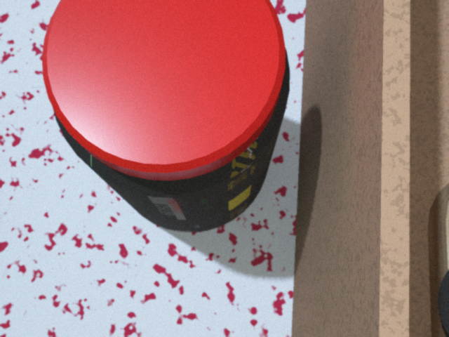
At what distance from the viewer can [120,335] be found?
0.930 ft

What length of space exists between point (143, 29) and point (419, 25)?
0.189 m

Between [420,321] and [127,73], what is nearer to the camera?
[127,73]

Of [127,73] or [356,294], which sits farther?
[127,73]

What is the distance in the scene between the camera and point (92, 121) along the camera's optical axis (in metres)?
0.167

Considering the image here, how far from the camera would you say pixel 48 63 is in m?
0.171

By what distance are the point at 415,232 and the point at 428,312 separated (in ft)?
0.122

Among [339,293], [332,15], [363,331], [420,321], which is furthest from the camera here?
[420,321]

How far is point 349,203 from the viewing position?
0.158m

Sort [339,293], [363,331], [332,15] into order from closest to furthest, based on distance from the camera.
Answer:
1. [363,331]
2. [339,293]
3. [332,15]

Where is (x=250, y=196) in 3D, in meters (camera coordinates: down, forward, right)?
(0.012, 0.257, 0.011)

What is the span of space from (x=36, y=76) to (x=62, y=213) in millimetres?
73

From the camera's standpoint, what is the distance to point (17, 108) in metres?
0.308

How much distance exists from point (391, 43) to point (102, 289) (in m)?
0.202

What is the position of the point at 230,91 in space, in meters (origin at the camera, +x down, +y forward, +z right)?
(-0.022, 0.169, 0.002)

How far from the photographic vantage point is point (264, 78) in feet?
0.556

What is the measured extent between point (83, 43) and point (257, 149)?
0.060 meters

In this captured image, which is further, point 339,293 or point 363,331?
point 339,293

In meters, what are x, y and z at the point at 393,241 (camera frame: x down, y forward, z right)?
(0.015, 0.122, 0.034)

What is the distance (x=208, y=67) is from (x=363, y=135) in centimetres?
5.0

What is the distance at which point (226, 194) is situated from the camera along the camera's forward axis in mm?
208

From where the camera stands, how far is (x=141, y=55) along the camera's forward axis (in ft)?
0.562

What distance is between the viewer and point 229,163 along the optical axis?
0.181 meters
